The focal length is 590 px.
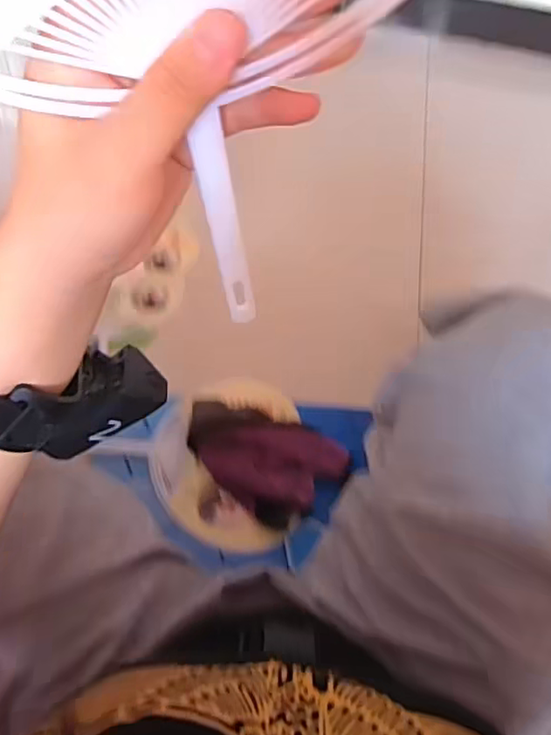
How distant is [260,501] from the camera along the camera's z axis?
0.728m

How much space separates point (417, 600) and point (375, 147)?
2.493 ft

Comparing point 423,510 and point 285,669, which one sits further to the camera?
point 423,510

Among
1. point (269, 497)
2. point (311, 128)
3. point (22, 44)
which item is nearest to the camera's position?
point (22, 44)

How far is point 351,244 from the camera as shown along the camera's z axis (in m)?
1.032

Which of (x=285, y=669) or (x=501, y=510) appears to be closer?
(x=285, y=669)

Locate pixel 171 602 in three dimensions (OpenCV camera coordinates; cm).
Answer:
(-8.5, 19.1, 48.7)

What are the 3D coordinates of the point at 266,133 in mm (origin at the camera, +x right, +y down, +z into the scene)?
(-15, -386, 960)

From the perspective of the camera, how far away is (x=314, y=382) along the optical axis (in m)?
1.091

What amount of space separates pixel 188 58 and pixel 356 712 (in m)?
0.269

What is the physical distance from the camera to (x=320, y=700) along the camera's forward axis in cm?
27.5

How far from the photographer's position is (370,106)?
0.942 metres

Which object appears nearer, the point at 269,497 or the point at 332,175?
the point at 269,497

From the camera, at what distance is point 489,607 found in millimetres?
391

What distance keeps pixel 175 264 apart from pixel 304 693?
78.2cm

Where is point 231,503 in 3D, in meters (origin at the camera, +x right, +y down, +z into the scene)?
(-0.054, 0.166, 0.732)

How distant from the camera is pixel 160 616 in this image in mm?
477

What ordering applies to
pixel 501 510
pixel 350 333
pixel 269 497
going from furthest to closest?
1. pixel 350 333
2. pixel 269 497
3. pixel 501 510

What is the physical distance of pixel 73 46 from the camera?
0.561 ft

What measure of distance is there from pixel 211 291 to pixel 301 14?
0.868m

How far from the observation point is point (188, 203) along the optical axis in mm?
1002

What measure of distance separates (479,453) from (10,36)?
1.117 feet

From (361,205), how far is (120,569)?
737mm
